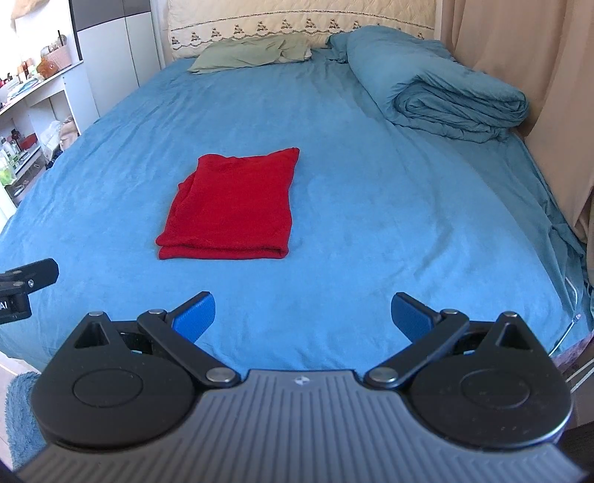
Is the surface at x=264, y=329 less than 30 inches from the camera? Write 1 for yes and 0 for no. 1
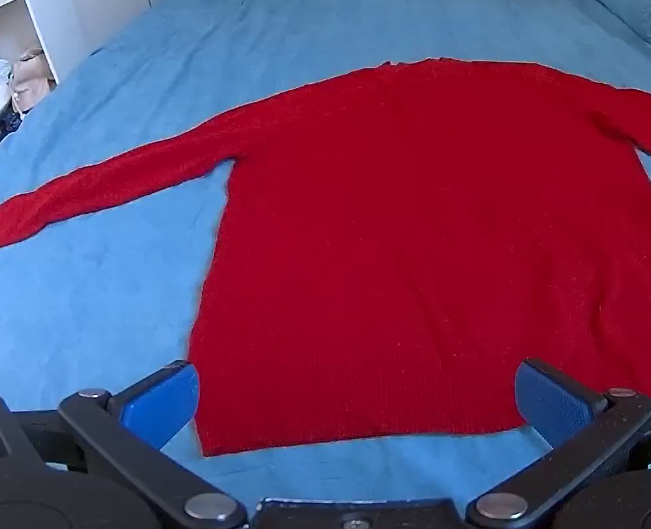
Is the surface at x=381, y=308 less than 10 inches from the camera? Write 1 for yes and 0 for no. 0
